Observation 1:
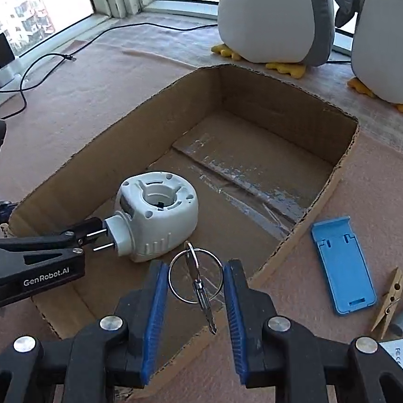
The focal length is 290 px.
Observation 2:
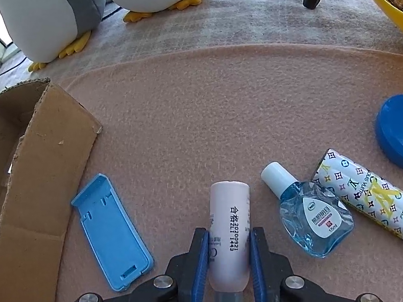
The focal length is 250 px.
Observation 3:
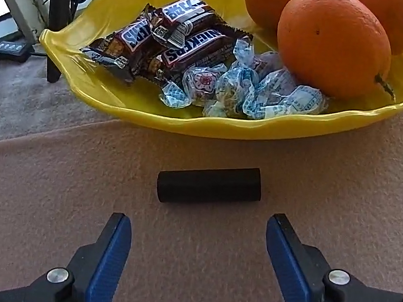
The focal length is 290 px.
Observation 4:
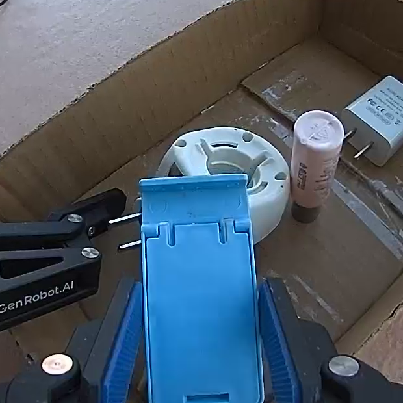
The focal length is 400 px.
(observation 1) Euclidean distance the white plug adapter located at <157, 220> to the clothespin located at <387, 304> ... 7.0 inches
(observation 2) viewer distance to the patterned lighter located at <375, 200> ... 4.4 inches
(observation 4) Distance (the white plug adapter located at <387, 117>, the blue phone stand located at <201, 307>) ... 6.0 inches
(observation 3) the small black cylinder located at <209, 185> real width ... 0.7 inches
